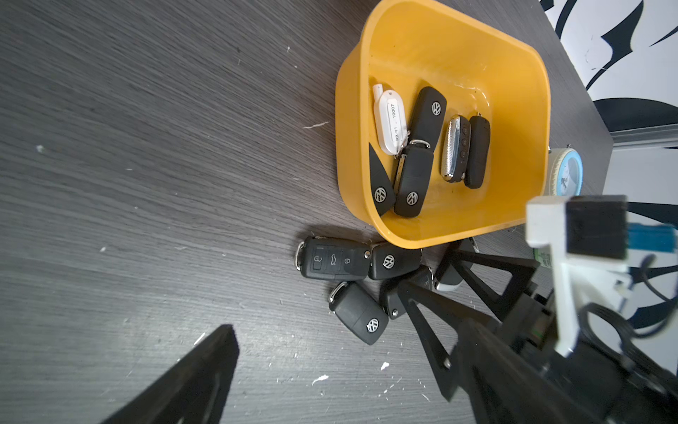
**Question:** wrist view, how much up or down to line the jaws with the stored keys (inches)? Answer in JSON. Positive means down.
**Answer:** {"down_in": -0.4}

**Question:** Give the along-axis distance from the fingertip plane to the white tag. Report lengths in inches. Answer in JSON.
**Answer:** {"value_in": 6.2}

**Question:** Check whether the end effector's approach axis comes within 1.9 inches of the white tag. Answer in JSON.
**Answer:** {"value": false}

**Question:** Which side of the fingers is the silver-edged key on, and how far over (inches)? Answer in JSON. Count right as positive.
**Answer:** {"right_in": 4.8}

